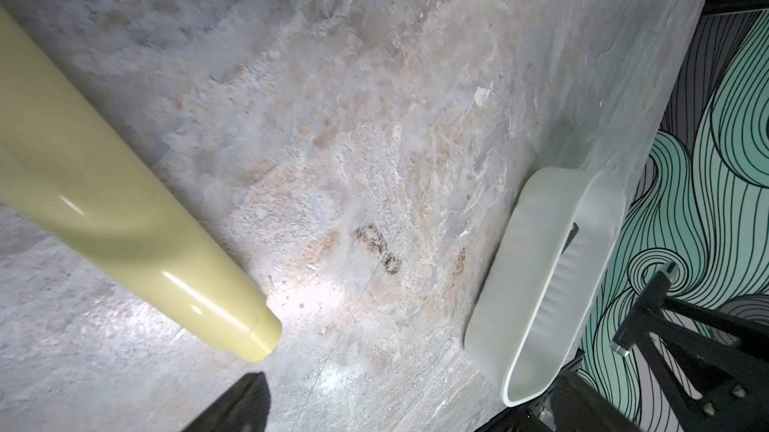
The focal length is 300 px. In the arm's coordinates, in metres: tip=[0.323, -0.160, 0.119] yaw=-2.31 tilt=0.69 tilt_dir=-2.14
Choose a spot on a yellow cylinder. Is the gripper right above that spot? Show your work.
Yellow cylinder: at (63, 169)
Where the gripper would land: (288, 253)
Gap right in the image: about -0.070 m
Gap up in the image: about 0.062 m
Image right, in the arm's axes = (cos(yaw), sin(yaw)) = (cos(-2.31), sin(-2.31)) = (-0.674, -0.739)
Image up, in the arm's axes = (-sin(yaw), cos(yaw)) = (0.739, -0.674)
Move = gap right * image right + gap up * image up = -0.070 * (-0.674, -0.739) + 0.062 * (0.739, -0.674) = (0.093, 0.010) m
Goal = tip + move = (0.323, -0.160) + (0.093, 0.010) = (0.416, -0.150) m
Length of the move = sqrt(0.093^2 + 0.010^2) = 0.094 m
Lined up (within 0.02 m)? 0.094 >= 0.02, so no
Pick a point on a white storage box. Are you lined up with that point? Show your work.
White storage box: at (530, 314)
Where the gripper would land: (288, 253)
Gap right in the image: about 0.182 m
Gap up in the image: about -0.093 m
Image right, in the arm's axes = (cos(yaw), sin(yaw)) = (cos(-2.31), sin(-2.31)) = (-0.674, -0.739)
Image up, in the arm's axes = (-sin(yaw), cos(yaw)) = (0.739, -0.674)
Move = gap right * image right + gap up * image up = 0.182 * (-0.674, -0.739) + (-0.093) * (0.739, -0.674) = (-0.191, -0.072) m
Goal = tip + move = (0.323, -0.160) + (-0.191, -0.072) = (0.132, -0.232) m
Length of the move = sqrt((-0.191)^2 + (-0.072)^2) = 0.204 m
Lined up (within 0.02 m)? 0.204 >= 0.02, so no
